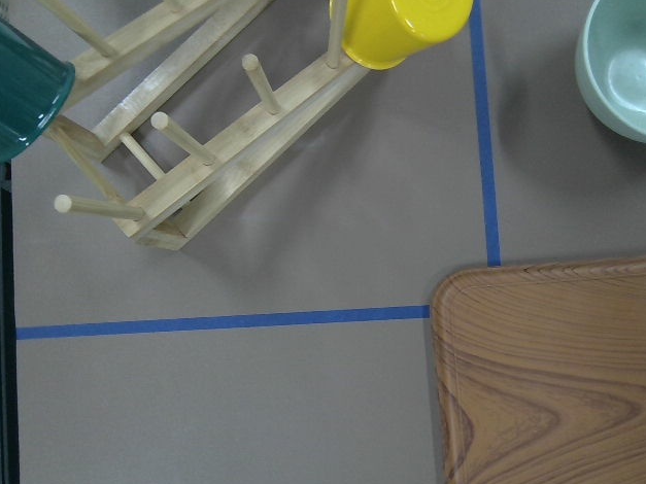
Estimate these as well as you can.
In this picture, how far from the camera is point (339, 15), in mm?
289 mm
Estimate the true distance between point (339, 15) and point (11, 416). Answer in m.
0.430 m
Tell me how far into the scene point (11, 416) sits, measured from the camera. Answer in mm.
423 mm
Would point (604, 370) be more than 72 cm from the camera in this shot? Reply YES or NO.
NO
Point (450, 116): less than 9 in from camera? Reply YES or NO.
NO
